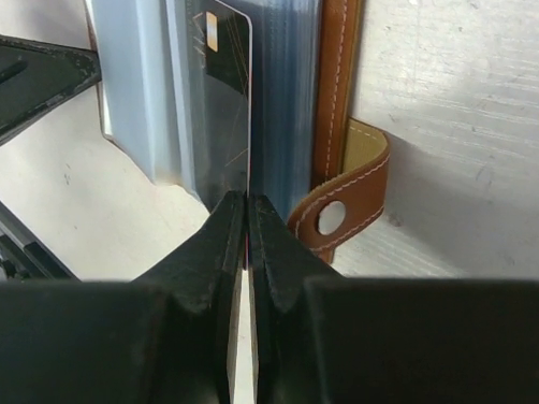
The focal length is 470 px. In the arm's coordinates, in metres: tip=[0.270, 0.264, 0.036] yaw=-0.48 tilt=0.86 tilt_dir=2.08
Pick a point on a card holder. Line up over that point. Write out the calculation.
Card holder: pixel (350, 154)
Spot straight below the gripper: (272, 187)
Error right in the picture ≈ 0.021 m
Error up in the picture ≈ 0.016 m
Picture right, in the arm's axes = (cos(yaw), sin(yaw)) = (cos(-0.48), sin(-0.48)) = (0.887, -0.462)
Picture up, in the arm's axes = (-sin(yaw), cos(yaw)) = (0.462, 0.887)
Move = error right × picture right + error up × picture up = 0.021 × (0.887, -0.462) + 0.016 × (0.462, 0.887) = (0.026, 0.004) m
Goal = tip + move = (0.270, 0.264) + (0.026, 0.004) = (0.296, 0.268) m
Length of the move = √(0.026² + 0.004²) = 0.026 m
Lined up already (within 0.02 m)? 0.026 ≥ 0.02, so no
